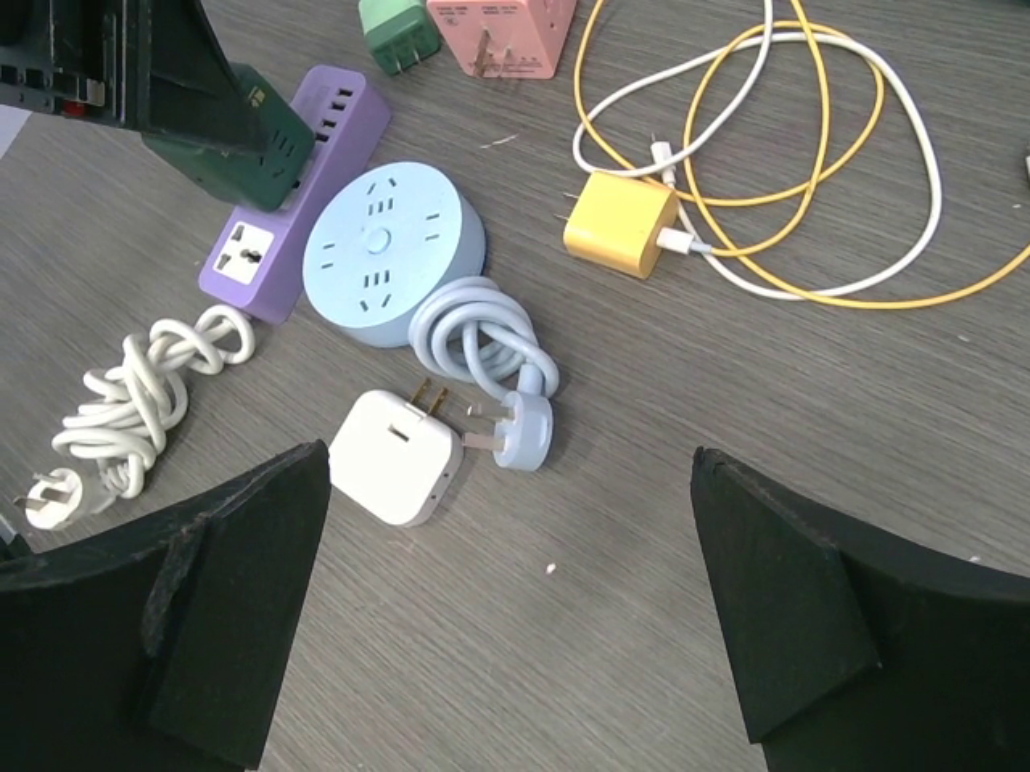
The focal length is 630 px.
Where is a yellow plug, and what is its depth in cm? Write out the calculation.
Location: (623, 216)
Edge pixels: (575, 207), (687, 244)
Span in pixels = sqrt((687 - 575)**2 + (244 - 207)**2) = 118 px
True span ~ 5.6 cm
Distance from the camera = focal length * true span / span in pixels = 630 * 5.6 / 118 = 29.9 cm
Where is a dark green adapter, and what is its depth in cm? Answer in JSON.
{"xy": [237, 177], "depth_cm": 32.7}
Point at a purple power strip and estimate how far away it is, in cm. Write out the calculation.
Location: (251, 272)
Edge pixels: (238, 307), (358, 73)
Span in pixels = sqrt((358 - 238)**2 + (307 - 73)**2) = 263 px
True span ~ 15.7 cm
Distance from the camera = focal length * true span / span in pixels = 630 * 15.7 / 263 = 37.6 cm
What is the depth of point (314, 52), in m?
0.434
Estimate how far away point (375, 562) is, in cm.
32.6
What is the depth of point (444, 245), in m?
0.318
